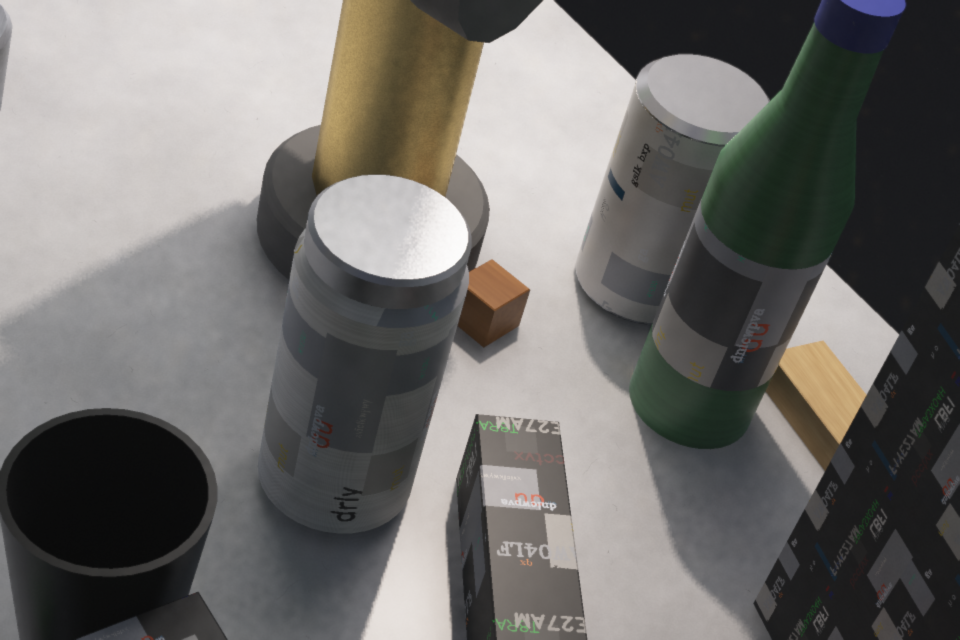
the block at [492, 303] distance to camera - 758mm.
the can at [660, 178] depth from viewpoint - 744mm.
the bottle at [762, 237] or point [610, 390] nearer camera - The bottle at [762, 237].
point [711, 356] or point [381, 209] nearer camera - Point [381, 209].
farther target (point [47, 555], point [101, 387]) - Point [101, 387].
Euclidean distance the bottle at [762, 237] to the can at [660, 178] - 89mm.
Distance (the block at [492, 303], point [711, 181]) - 128mm.
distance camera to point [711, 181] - 685mm.
